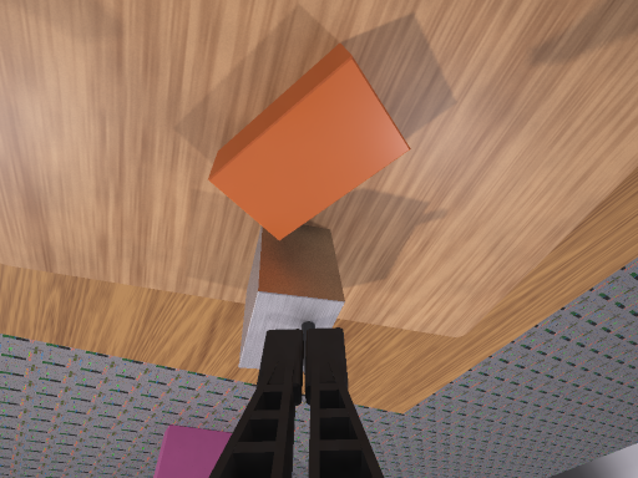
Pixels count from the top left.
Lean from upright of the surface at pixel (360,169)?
about 90°
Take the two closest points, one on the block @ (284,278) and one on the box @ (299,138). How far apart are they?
about 1.0 centimetres
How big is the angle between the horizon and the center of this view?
about 51°
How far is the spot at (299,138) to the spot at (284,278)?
about 7.5 centimetres
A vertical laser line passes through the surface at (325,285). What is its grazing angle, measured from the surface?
about 0°
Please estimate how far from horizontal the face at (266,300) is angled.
about 0°
